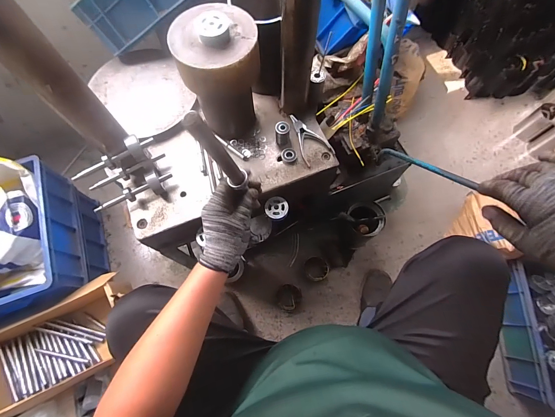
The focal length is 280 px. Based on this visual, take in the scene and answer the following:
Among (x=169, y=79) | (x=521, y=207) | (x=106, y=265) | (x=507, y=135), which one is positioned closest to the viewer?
(x=521, y=207)

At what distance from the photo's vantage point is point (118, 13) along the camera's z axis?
2.060 ft

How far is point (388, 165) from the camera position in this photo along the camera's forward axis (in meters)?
0.834

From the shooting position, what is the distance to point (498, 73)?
1151 millimetres

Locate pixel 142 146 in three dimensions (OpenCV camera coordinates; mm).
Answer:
(-262, -121, 545)

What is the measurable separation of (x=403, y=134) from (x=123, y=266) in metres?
1.184

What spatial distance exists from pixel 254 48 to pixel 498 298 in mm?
593

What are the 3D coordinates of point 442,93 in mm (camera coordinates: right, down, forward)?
(731, -510, 1240)

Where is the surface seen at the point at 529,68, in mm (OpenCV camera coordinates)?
(999, -552, 1111)

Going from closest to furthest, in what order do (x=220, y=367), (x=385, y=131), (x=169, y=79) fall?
1. (x=220, y=367)
2. (x=169, y=79)
3. (x=385, y=131)

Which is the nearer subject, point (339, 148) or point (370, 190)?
point (339, 148)

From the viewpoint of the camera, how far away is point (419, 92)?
119.1 centimetres

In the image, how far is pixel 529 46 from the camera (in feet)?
3.583

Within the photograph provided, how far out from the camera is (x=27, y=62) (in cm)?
36.2

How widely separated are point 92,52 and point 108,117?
0.622 metres

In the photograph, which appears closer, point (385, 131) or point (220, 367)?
point (220, 367)

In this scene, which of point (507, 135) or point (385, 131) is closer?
point (385, 131)

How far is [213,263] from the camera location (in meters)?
0.430

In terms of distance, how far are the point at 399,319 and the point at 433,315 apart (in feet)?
0.211

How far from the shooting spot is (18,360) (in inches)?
29.79

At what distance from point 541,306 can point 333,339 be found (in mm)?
763

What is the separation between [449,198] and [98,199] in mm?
1298

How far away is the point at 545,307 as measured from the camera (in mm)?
811
